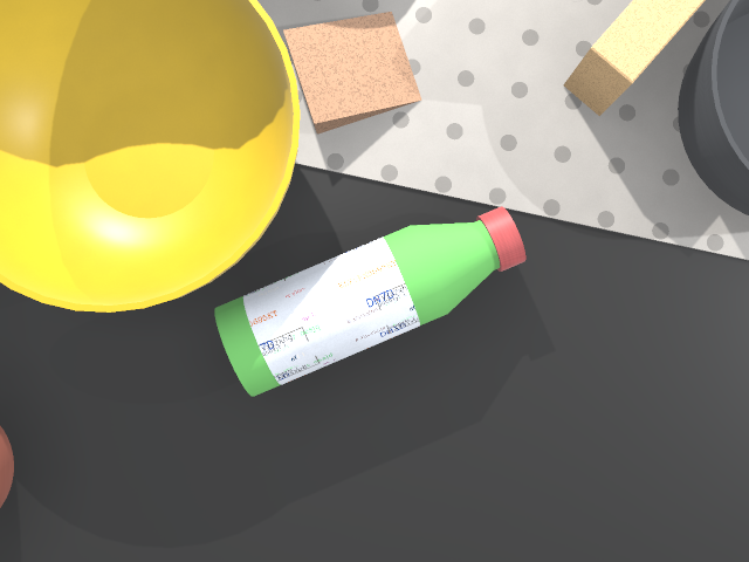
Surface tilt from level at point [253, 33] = 71°
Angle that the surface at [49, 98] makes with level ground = 40°
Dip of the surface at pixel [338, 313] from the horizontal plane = 9°
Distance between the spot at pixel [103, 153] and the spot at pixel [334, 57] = 13 centimeters
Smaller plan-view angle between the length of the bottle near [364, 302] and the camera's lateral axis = 23°
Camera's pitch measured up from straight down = 4°
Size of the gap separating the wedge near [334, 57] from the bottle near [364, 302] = 7 centimeters
